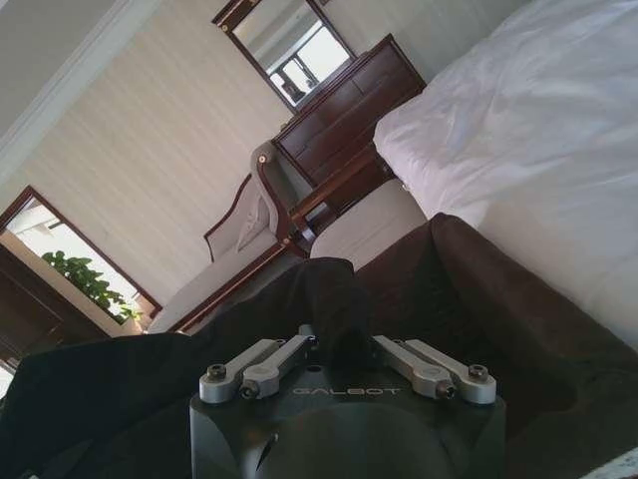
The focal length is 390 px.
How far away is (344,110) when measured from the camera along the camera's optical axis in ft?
9.59

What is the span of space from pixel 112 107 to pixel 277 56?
1530 mm

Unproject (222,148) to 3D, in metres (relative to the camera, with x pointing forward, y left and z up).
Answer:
(3.523, 0.832, 0.855)

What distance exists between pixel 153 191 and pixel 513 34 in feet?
10.85

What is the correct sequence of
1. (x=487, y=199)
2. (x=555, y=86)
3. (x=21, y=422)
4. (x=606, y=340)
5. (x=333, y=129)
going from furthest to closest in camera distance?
(x=333, y=129)
(x=555, y=86)
(x=487, y=199)
(x=21, y=422)
(x=606, y=340)

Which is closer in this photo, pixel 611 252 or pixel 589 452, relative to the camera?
pixel 589 452

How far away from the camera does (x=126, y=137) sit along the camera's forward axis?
350.1 cm

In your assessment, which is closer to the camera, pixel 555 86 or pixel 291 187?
pixel 555 86

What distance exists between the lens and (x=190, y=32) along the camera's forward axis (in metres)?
3.21

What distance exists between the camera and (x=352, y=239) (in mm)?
1311

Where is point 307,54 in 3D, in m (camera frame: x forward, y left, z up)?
(3.223, 0.061, 1.562)

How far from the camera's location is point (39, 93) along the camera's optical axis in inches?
130.56

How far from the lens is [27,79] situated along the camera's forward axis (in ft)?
10.14

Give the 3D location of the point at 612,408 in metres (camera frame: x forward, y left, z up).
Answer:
(0.185, -0.142, -0.079)

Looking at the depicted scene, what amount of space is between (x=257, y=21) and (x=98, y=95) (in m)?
1.54

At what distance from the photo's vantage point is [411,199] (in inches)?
48.99

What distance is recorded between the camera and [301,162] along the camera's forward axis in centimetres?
306.9

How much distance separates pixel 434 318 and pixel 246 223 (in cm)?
275.2

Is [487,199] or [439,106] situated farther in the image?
[439,106]

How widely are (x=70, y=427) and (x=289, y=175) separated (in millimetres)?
3295

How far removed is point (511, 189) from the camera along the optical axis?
0.44m

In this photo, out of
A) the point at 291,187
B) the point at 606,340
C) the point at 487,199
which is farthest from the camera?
the point at 291,187

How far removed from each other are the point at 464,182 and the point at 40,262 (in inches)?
190.63
